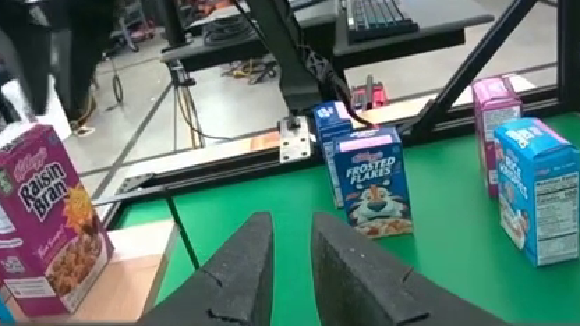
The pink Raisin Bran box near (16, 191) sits 0.295 m from the camera.
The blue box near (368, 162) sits 0.486 m from the camera.
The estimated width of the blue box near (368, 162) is 0.069 m.
